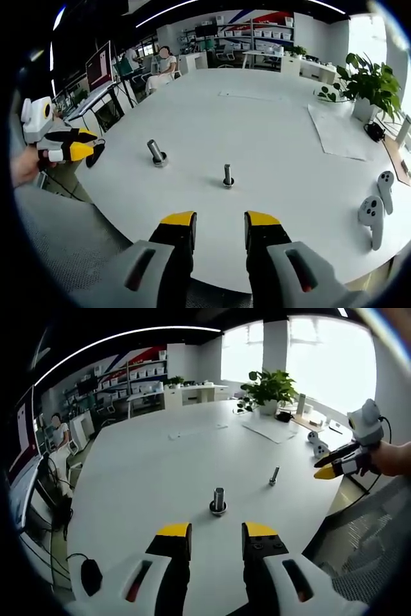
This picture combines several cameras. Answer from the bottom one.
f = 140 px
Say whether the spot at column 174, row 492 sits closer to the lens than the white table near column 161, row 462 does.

Yes.

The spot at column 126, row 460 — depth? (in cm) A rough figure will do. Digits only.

44

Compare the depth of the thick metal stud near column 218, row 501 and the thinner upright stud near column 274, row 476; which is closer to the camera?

thick metal stud

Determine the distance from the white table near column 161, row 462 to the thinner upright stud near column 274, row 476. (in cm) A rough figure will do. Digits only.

35

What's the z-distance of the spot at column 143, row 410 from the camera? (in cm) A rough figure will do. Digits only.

381

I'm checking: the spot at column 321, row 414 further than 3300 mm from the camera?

No.

